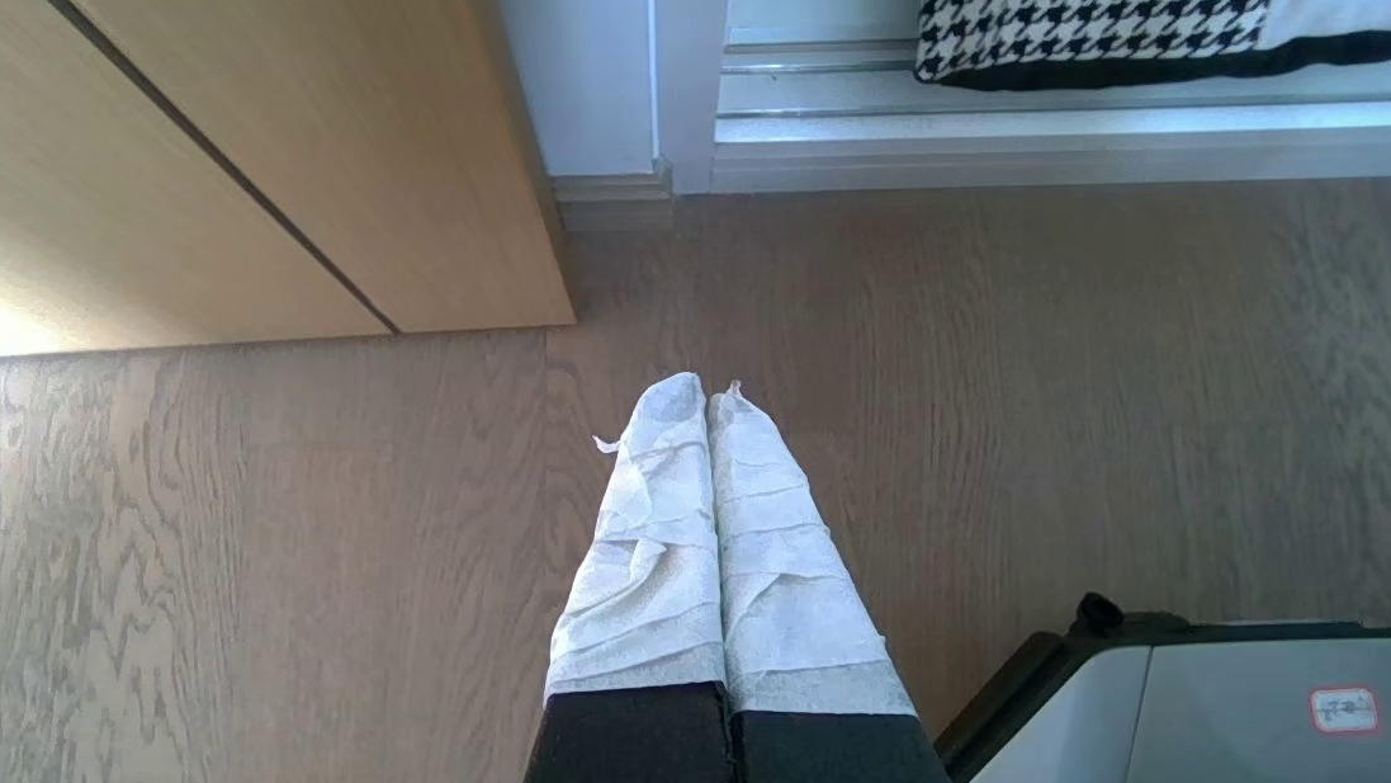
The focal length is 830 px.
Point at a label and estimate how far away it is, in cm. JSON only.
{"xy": [1342, 704], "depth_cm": 43.5}
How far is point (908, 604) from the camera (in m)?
0.71
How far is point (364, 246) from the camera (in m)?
0.56
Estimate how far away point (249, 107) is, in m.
0.40
